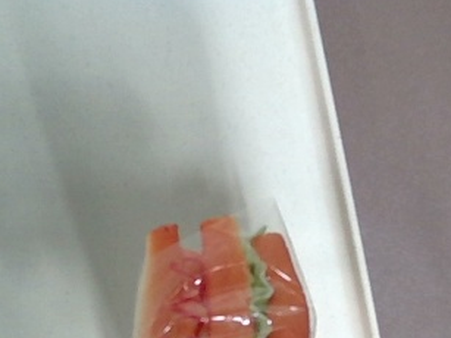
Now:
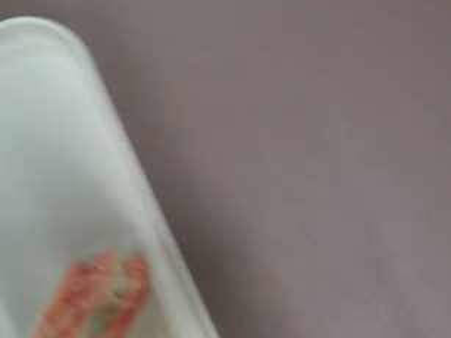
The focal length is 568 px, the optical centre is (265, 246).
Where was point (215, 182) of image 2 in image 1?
[409, 141]
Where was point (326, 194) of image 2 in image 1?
out of view
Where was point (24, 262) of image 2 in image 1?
[162, 185]
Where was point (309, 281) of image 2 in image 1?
out of view
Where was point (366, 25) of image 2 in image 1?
out of view
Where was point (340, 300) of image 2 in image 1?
out of view
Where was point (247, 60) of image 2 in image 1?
out of view
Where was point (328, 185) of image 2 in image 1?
out of view
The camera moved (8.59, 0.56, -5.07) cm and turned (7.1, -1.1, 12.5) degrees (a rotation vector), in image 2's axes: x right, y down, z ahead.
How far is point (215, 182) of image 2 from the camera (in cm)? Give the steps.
Match in image 1: (409, 141)
Lens distortion: small
Without the rotation = (409, 141) rotated by (-7.1, 1.1, -12.5) degrees = (400, 182)
Shift in x = 400 - 215 = 185 px
Pixels from centre = 400 - 265 = 135 px
Depth = (focal length * move right - pixels from centre * move ahead) / shift = (568 * 8.59 - 135 * (-5.07)) / 185 = (4879.12 - (-684.45)) / 185 = 5563.57 / 185 = 30.1 cm
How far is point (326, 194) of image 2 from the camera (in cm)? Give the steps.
Match in image 1: out of view, so can't triangulate
Depth by eye ≈ 30.2 cm
